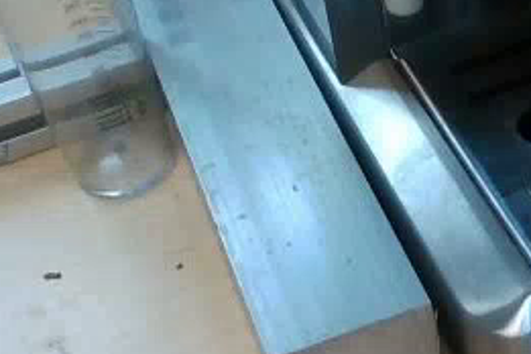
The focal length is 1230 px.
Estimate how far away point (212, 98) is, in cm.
43.2
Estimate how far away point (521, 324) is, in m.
0.346
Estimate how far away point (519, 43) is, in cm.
41.8
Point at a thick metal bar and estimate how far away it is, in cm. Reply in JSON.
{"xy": [336, 302], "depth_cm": 36.2}
